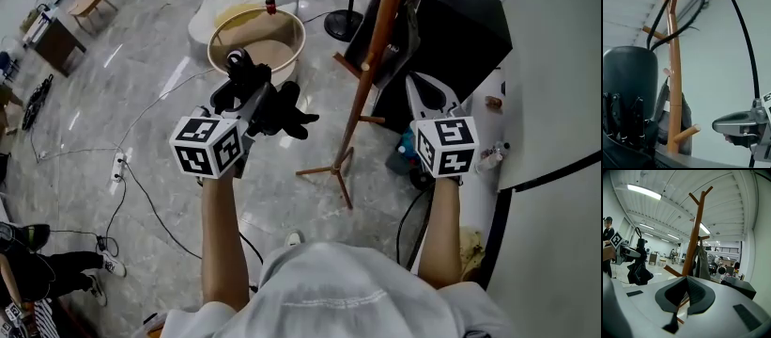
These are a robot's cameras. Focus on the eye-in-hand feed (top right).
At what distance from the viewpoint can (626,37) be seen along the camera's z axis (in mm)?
2492

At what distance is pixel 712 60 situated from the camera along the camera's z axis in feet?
4.42

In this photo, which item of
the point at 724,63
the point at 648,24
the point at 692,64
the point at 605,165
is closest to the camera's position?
the point at 605,165

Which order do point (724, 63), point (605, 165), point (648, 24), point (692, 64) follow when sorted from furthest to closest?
point (648, 24), point (692, 64), point (724, 63), point (605, 165)

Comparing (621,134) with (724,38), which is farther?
(724,38)

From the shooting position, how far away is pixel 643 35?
2.36 m

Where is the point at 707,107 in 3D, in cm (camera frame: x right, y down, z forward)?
(21.9, 23.3, 133.9)

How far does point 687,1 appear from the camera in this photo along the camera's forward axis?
1564 mm

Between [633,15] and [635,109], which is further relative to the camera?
[633,15]

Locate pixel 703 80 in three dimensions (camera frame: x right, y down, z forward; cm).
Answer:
(17.3, -4.3, 143.1)

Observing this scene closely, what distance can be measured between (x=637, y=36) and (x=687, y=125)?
2.73 m

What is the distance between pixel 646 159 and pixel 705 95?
131.6 centimetres

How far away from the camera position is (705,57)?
1.43 meters

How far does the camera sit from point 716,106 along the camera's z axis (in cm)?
126.1

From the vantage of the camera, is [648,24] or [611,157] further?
[648,24]

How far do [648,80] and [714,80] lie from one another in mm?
1245

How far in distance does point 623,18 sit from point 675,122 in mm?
2294

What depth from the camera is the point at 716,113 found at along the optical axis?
1.24 meters

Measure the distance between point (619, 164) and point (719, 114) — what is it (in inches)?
47.75

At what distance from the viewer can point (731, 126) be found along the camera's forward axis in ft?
1.04

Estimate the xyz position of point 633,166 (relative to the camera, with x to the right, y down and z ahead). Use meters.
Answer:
(-0.035, 0.066, 0.077)

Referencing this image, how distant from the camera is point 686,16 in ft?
5.59

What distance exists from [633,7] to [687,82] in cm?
146.8
